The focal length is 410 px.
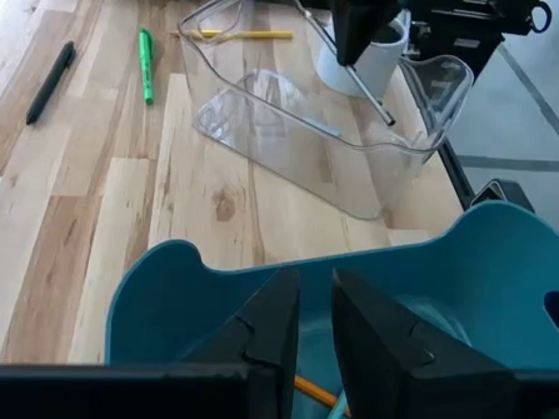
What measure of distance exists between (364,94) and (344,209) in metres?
0.19

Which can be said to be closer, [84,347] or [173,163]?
[84,347]

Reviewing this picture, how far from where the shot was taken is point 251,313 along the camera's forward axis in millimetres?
76

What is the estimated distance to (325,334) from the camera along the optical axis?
0.32 meters

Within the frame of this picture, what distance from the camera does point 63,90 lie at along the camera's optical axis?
0.45 metres

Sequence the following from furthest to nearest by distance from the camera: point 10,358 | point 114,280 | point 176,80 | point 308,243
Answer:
point 176,80, point 308,243, point 114,280, point 10,358

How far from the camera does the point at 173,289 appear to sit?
0.757 feet

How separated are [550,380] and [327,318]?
0.30 metres

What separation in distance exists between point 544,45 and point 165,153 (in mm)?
3150

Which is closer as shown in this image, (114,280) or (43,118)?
(114,280)

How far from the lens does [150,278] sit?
0.691 feet

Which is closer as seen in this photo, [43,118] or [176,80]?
[43,118]

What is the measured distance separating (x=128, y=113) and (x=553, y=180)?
1.99 metres

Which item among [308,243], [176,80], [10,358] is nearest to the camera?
[10,358]

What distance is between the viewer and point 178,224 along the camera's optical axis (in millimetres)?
364

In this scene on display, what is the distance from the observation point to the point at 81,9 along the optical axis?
1.796 feet

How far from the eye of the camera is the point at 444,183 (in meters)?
0.45

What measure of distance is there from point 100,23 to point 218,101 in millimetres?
240

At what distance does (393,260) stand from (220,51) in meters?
0.38

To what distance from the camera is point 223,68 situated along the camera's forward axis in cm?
51.8

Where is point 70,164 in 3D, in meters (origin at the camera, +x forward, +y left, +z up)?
(0.385, 0.198, 0.043)

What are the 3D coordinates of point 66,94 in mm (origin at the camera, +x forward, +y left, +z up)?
(443, 231, 125)

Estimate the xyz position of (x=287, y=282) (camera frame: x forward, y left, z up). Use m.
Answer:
(0.093, -0.002, -0.017)
